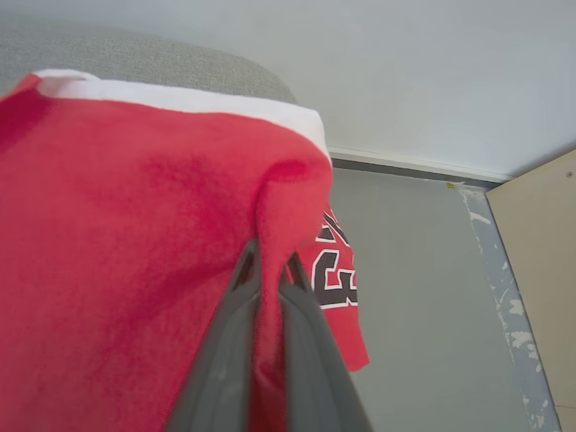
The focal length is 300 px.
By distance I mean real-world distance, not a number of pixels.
distance the point at (137, 24) to the point at (377, 69): 31.1 centimeters.
the point at (234, 34) distance to camera: 37.1 centimeters.
camera range gap the point at (388, 86) over the point at (401, 23): 7.6 centimeters.
3D distance between the point at (234, 34) and the point at (388, 86): 22.8 centimeters.
viewer distance to the point at (137, 24): 35.0 centimeters.
sensor-to-point at (377, 69) distance: 42.5 centimeters.
the point at (423, 66) depth (from camera): 42.0 centimeters.
lens-to-point at (393, 97) distance: 46.7 centimeters.
